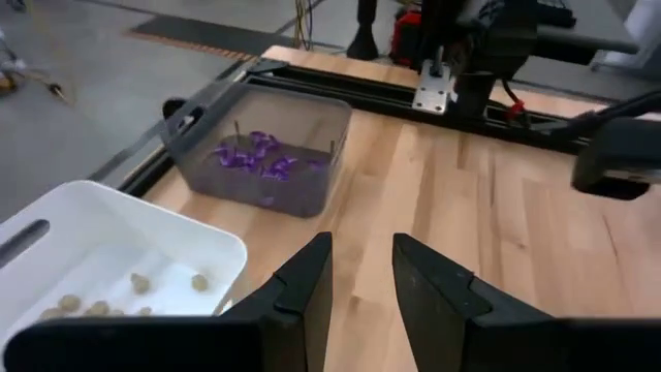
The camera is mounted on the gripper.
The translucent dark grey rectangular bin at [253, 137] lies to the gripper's left.
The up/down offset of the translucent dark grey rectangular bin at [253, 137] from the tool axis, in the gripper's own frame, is 4 centimetres down.
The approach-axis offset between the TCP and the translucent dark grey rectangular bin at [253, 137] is 37 centimetres.
